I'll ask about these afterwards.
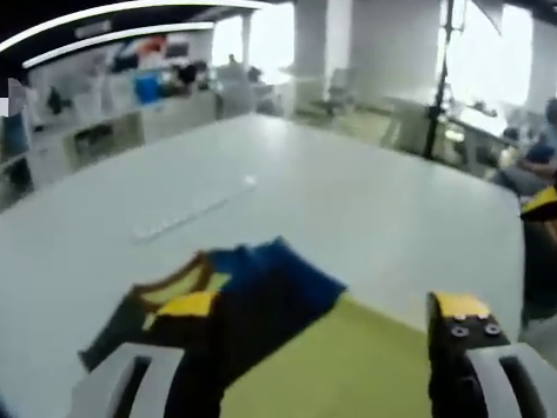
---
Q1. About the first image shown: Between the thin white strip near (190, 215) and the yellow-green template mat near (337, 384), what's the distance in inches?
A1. ~15.5 inches

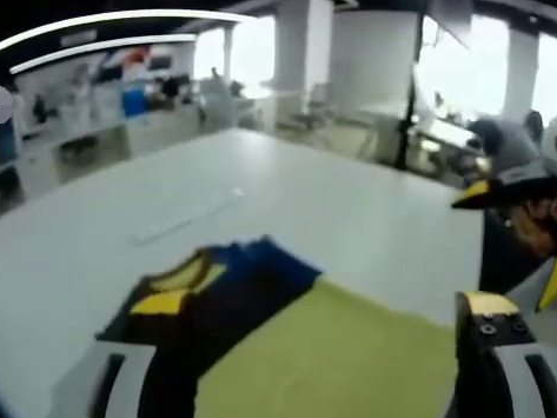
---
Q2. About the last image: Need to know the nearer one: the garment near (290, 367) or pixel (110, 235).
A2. The nearer one is the garment near (290, 367).

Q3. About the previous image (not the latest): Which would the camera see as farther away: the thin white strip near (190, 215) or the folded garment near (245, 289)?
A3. Looks like the thin white strip.

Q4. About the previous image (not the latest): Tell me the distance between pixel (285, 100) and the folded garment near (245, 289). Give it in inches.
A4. 109.4 inches

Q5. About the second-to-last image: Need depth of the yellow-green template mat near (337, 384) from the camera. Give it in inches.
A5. It's 8.2 inches away.

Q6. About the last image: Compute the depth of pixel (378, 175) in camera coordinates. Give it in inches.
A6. I'd say 29.8 inches.

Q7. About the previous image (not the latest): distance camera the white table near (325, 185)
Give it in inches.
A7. 22.1 inches or so.

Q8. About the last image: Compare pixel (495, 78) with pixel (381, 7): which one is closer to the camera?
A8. Pixel (495, 78).

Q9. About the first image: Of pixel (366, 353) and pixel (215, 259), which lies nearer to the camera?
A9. The nearer one is pixel (366, 353).

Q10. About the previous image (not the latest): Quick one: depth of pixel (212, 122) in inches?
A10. 95.1 inches from the camera.

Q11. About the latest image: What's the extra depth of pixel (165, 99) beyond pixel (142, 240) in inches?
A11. About 67.7 inches.

